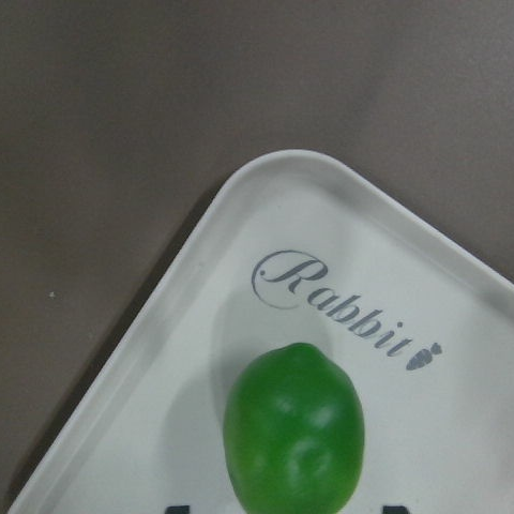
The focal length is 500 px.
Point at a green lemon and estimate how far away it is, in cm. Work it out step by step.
Pixel: (295, 422)
Edges: (223, 428), (363, 428)
Size in the image = 363 − 223 = 140 px
Physical size ≈ 5.0 cm
Depth = focal length × physical size / size in the image = 500 × 5.0 / 140 = 17.9 cm
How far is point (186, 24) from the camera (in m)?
0.196
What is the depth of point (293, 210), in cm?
20.6
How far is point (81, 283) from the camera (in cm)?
20.4
